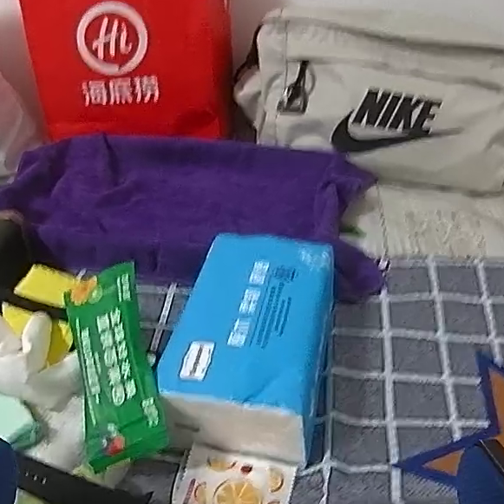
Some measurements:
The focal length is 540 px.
**Question:** If something is placed just right of the green pack near <127, 425> in the picture, is it on the side of the green pack near <127, 425> that faces the blue tissue pack near <242, 363>?
**Answer:** yes

**Question:** If the green pack near <127, 425> were shoved straight toward the blue tissue pack near <242, 363>, which way would it slide in the camera's view, left or right?
**Answer:** right

**Question:** To move the purple towel near <97, 202> off the picture by the shortest route, should it be slid left or right?
**Answer:** left

**Question:** If a curtain were drawn across the photo starting from the right edge, would the purple towel near <97, 202> be hidden before the centre is?
**Answer:** no

